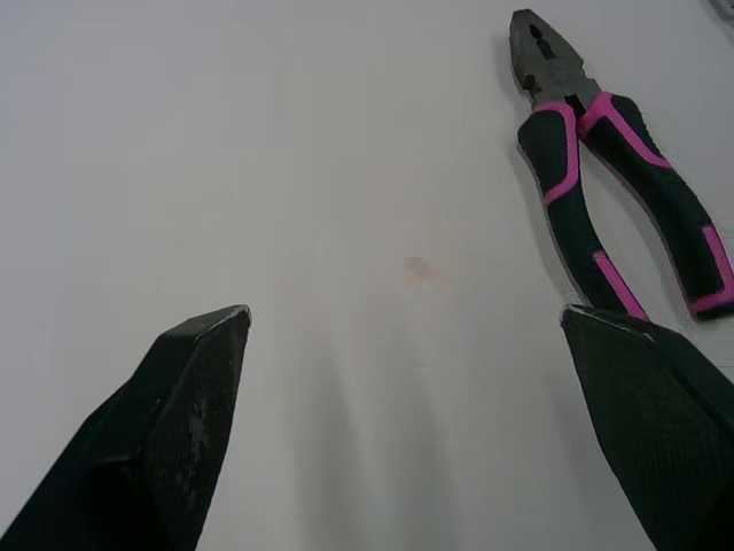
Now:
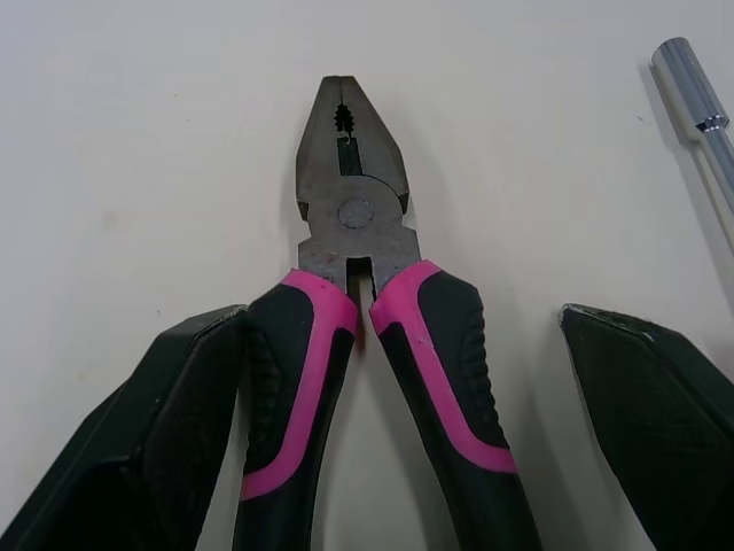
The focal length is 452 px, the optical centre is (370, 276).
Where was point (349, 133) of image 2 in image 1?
[540, 38]
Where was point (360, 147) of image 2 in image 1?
[550, 44]
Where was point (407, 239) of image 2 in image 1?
[591, 83]
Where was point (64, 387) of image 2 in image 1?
[421, 185]
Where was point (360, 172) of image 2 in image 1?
[555, 56]
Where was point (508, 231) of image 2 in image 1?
[631, 82]
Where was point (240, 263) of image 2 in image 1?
[490, 117]
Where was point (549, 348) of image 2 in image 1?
[669, 132]
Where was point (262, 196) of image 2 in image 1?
[488, 83]
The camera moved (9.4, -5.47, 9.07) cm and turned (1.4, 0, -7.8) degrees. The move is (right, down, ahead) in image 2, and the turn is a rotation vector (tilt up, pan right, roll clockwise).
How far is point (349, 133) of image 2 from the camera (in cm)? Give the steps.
In image 1: (540, 38)
Lens distortion: small
Corrected for the turn = (540, 38) rotated by (-1.4, 0, 7.8) degrees = (568, 77)
Disparity in x = 568 − 349 = 219 px
Pixels from centre = 568 − 370 = 198 px
Depth = (focal length × move right − pixels from centre × move ahead) ÷ disparity = (452 × 9.4 − 198 × 9.07) ÷ 219 = (4248.8 − 1795.86) ÷ 219 = 2452.94 ÷ 219 = 11.2 cm
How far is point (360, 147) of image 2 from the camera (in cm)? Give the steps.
In image 1: (550, 44)
Lens distortion: small
Corrected for the turn = (550, 44) rotated by (-1.4, 0, 7.8) degrees = (577, 84)
Disparity in x = 577 − 360 = 217 px
Pixels from centre = 577 − 370 = 207 px
Depth = (focal length × move right − pixels from centre × move ahead) ÷ disparity = (452 × 9.4 − 207 × 9.07) ÷ 217 = (4248.8 − 1877.49) ÷ 217 = 2371.31 ÷ 217 = 10.9 cm
